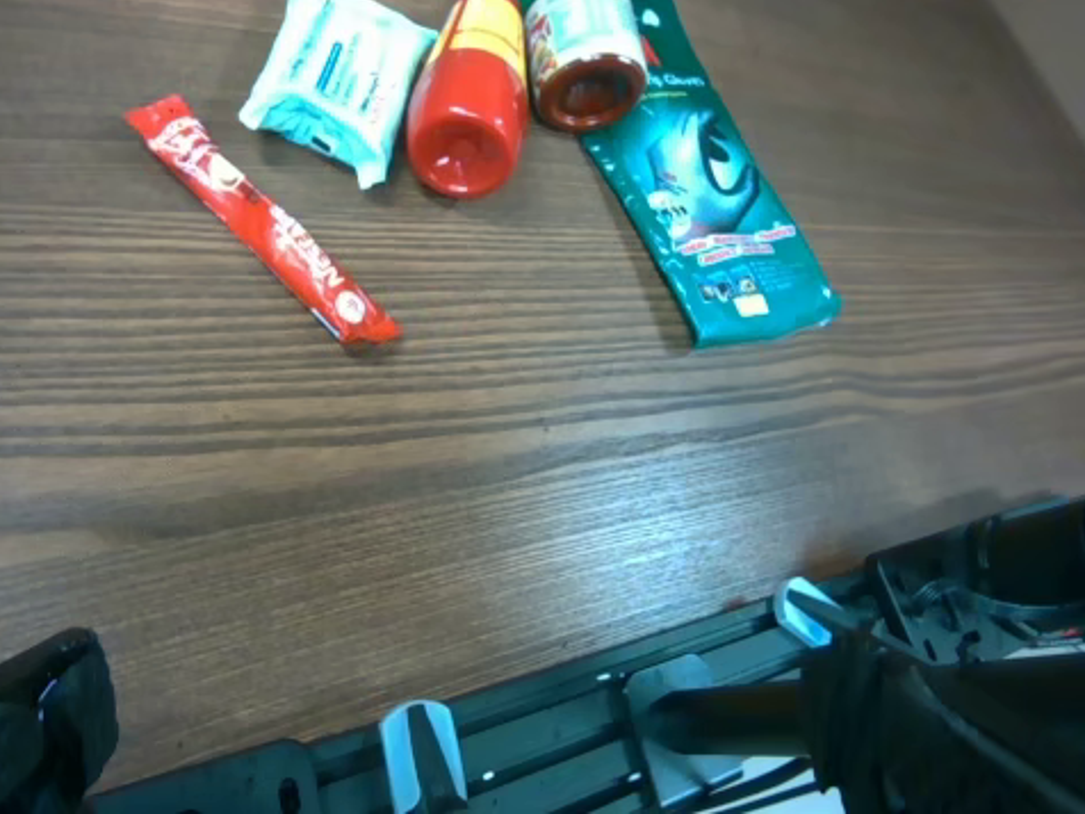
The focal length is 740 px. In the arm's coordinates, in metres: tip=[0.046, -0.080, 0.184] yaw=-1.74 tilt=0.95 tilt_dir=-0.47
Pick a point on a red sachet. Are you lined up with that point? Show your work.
Red sachet: at (272, 233)
Where the gripper would land, going straight down: (250, 719)
Error right in the image: about -0.017 m, after correcting for the viewing angle (in raw pixels, the point is right of the landing spot)
Error up in the image: about 0.199 m
Image right, in the arm's axes = (cos(yaw), sin(yaw)) = (cos(-1.74), sin(-1.74)) = (-0.168, -0.986)
Image up, in the arm's axes = (-sin(yaw), cos(yaw)) = (0.986, -0.168)
Move = error right * image right + error up * image up = -0.017 * (-0.168, -0.986) + 0.199 * (0.986, -0.168) = (0.199, -0.017) m
New position = tip + move = (0.046, -0.080) + (0.199, -0.017) = (0.245, -0.097) m
Length of the move = sqrt(0.199^2 + (-0.017)^2) = 0.200 m
Lined up (within 0.02 m)? 0.200 >= 0.02, so no
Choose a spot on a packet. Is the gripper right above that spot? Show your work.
Packet: at (333, 85)
Where the gripper would land, going straight down: (250, 719)
Error right in the image: about -0.001 m
Error up in the image: about 0.279 m
Image right, in the arm's axes = (cos(yaw), sin(yaw)) = (cos(-1.74), sin(-1.74)) = (-0.168, -0.986)
Image up, in the arm's axes = (-sin(yaw), cos(yaw)) = (0.986, -0.168)
Move = error right * image right + error up * image up = -0.001 * (-0.168, -0.986) + 0.279 * (0.986, -0.168) = (0.275, -0.046) m
New position = tip + move = (0.046, -0.080) + (0.275, -0.046) = (0.321, -0.126) m
Length of the move = sqrt(0.275^2 + (-0.046)^2) = 0.279 m
Lined up (within 0.02 m)? 0.279 >= 0.02, so no
